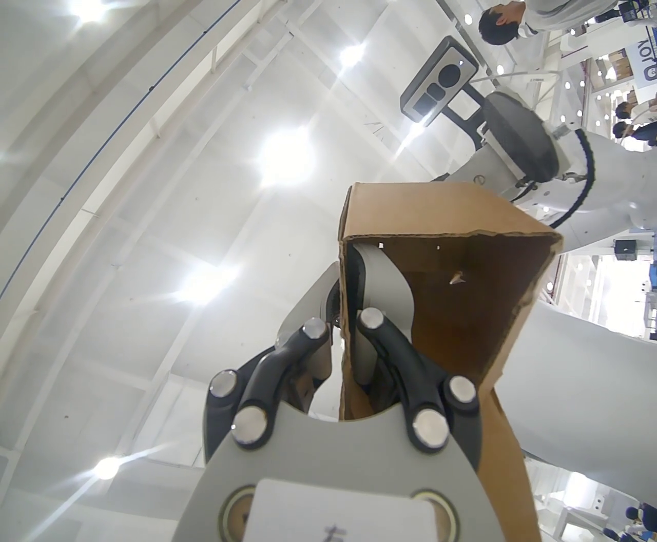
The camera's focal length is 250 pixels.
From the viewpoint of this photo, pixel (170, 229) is 352.3 centimetres away.
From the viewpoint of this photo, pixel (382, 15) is 365.6 centimetres away.
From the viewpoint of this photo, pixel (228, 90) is 346.7 centimetres away.
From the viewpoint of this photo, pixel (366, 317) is 8.6 centimetres away.
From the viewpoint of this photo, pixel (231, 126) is 347.9 centimetres away.
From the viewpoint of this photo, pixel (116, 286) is 334.5 centimetres away.
